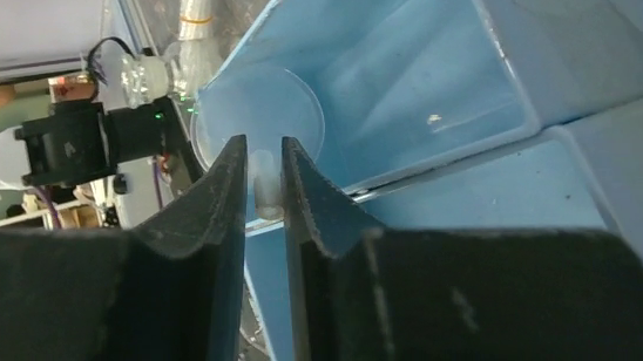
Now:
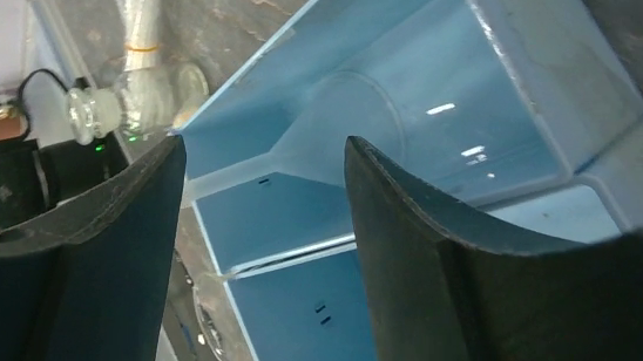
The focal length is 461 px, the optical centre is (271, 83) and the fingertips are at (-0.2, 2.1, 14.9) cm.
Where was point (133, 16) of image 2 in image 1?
out of view
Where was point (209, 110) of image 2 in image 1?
[229, 70]
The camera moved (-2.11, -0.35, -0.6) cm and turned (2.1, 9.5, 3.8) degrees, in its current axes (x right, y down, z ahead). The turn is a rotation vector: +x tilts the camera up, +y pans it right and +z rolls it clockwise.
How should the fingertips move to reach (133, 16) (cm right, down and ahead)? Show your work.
In image 1: out of view, so can't triangulate
Depth by eye ≈ 34.2 cm
Right of the camera = (x − centre x) × depth / focal length = (133 − 271) × 34.2 / 461 = -10.2 cm
Down from the camera = (y − centre y) × depth / focal length = (16 − 83) × 34.2 / 461 = -5.0 cm
From the fingertips = (right, down, depth) − fingertips = (-10.2, -5.0, 34.2) − (-0.2, 2.1, 14.9) = (-10.0, -7.1, 19.3) cm
Is that point where the fingertips would close? no
